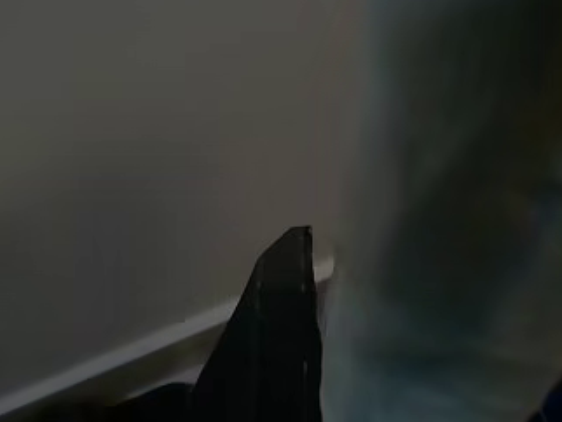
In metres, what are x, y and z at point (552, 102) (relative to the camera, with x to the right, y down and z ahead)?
(0.020, -0.008, 0.051)

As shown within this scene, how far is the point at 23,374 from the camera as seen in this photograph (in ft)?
1.966

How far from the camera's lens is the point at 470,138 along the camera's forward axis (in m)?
0.054

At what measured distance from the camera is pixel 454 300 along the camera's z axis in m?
0.058

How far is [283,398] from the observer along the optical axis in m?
0.071

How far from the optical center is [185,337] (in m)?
0.665

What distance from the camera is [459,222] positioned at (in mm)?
57

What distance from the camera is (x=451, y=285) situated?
0.191 ft

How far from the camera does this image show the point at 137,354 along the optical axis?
65.0 centimetres

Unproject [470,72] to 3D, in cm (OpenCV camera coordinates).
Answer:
(1.4, -1.1, 5.4)

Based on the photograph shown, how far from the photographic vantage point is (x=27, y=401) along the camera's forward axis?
625 millimetres

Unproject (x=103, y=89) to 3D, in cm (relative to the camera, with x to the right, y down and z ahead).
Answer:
(-9.8, -6.6, 39.1)
